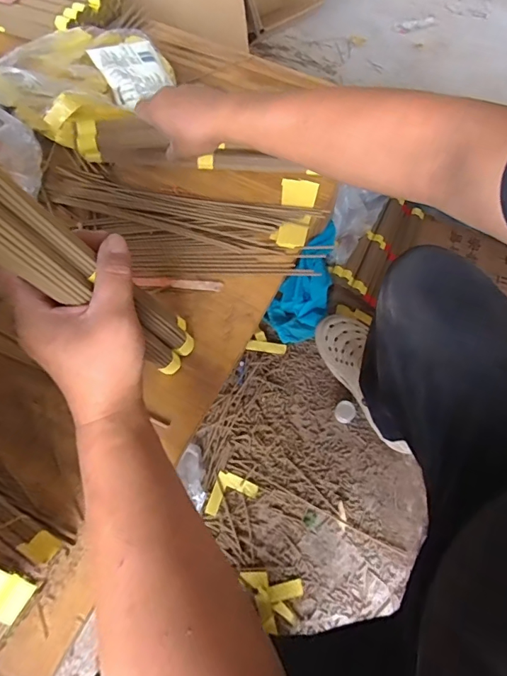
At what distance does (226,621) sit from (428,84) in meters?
1.628

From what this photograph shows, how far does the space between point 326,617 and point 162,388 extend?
1.719 feet

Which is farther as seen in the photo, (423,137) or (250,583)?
(250,583)

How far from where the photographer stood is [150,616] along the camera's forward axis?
278mm

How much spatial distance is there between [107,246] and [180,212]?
0.232 meters

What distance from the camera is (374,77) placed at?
1.311 metres

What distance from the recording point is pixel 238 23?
91.7 centimetres

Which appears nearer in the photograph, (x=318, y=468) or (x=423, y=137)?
(x=423, y=137)

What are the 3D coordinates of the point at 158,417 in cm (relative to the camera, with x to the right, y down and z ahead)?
(-8.9, 6.8, 44.1)

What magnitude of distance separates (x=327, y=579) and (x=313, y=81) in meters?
0.806

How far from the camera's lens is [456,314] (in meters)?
0.416

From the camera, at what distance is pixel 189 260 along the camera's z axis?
1.653ft

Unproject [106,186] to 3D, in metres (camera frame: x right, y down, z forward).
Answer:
(-0.187, -0.197, 0.532)

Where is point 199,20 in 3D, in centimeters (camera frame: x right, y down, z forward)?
(-13.1, -76.4, 91.8)

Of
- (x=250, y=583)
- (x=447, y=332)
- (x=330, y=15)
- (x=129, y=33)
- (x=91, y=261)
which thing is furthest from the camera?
(x=330, y=15)

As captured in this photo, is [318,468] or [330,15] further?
[330,15]

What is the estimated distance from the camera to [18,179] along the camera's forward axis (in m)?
0.504

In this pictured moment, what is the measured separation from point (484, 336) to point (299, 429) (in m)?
0.503

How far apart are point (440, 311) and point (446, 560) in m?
0.205

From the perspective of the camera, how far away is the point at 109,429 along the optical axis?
30.7 centimetres

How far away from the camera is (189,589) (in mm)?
291

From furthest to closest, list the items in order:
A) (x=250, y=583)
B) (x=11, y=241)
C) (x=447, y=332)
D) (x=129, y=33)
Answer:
(x=250, y=583)
(x=129, y=33)
(x=447, y=332)
(x=11, y=241)

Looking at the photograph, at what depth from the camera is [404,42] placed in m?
1.346
